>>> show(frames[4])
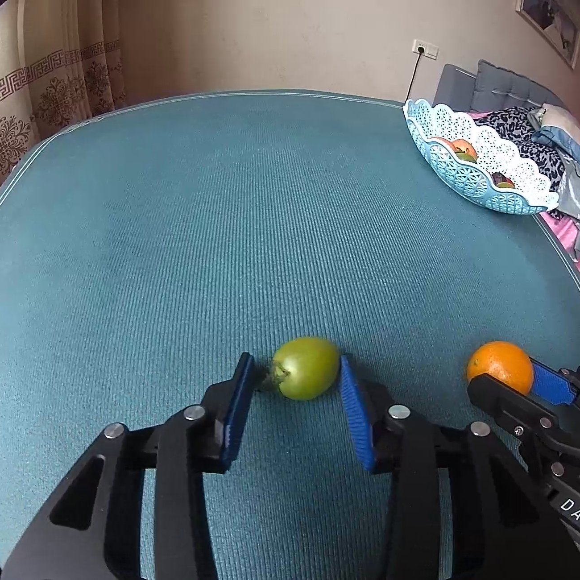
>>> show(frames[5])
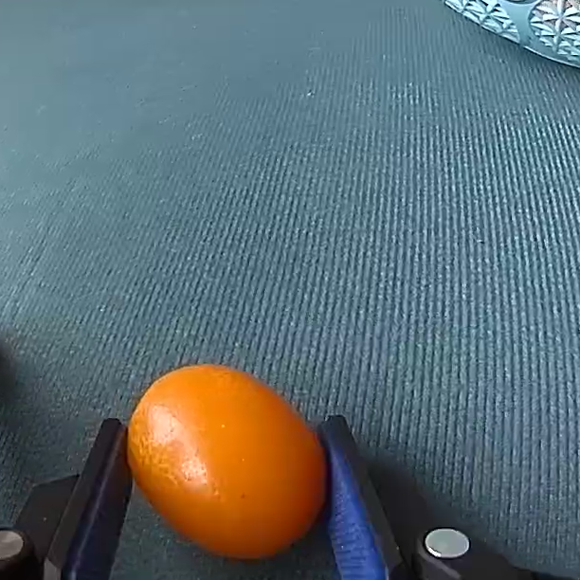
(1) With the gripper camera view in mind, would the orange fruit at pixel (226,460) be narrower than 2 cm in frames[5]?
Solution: no
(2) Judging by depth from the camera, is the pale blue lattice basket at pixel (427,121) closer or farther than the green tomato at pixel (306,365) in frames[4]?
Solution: farther
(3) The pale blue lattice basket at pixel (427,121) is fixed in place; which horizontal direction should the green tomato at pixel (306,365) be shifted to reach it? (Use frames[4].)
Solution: right
